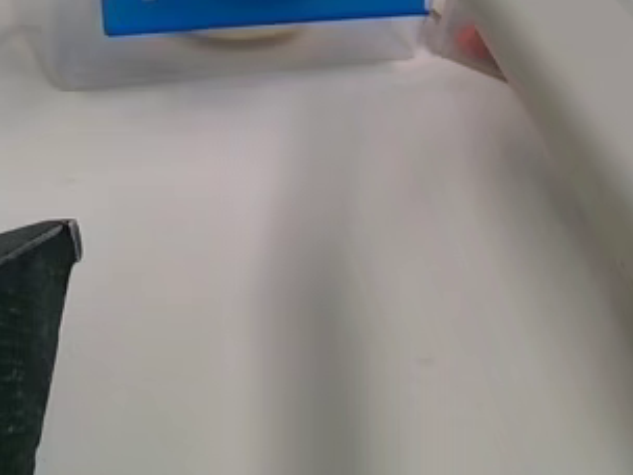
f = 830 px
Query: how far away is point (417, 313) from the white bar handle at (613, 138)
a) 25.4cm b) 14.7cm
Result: b
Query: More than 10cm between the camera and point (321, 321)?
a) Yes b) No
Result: a
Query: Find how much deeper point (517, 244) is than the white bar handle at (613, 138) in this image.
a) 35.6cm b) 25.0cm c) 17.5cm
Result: c
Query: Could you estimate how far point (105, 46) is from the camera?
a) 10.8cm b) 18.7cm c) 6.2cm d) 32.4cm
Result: d
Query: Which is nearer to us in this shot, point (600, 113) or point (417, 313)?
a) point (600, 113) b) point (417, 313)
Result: a
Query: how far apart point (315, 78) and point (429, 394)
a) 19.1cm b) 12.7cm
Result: a
